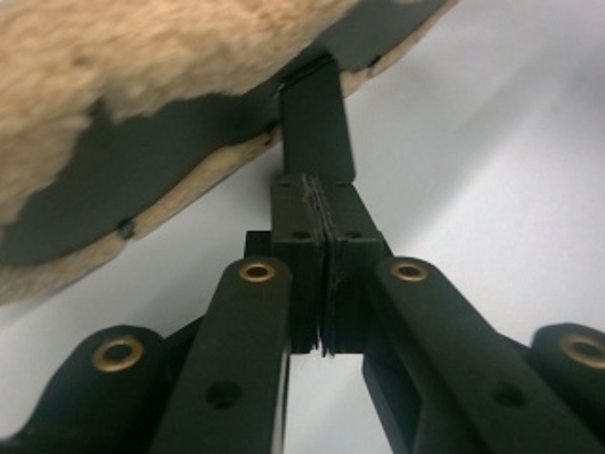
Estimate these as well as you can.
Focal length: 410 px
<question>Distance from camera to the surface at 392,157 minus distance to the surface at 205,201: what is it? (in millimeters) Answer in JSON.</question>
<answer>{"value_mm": 38}</answer>
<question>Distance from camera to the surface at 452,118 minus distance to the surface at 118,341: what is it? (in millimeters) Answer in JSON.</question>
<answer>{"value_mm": 209}</answer>
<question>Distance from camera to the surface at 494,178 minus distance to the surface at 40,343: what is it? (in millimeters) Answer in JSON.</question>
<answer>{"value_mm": 90}</answer>
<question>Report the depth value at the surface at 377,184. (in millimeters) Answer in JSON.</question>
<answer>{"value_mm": 231}</answer>
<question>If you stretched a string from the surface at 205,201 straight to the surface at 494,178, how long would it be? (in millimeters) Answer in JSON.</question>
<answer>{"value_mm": 169}</answer>
